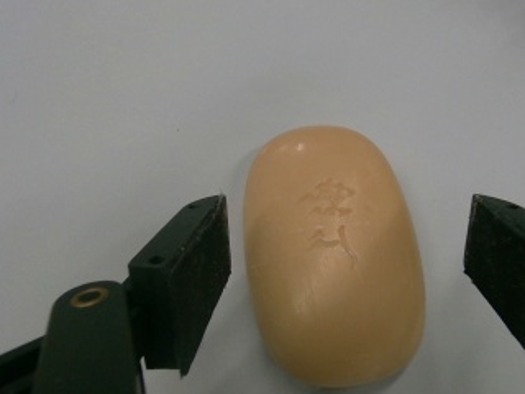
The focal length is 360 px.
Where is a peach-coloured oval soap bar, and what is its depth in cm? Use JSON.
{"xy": [335, 274], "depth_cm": 10.7}
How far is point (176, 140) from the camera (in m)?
0.155
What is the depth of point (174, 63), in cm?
17.7
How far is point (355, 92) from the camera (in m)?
0.170
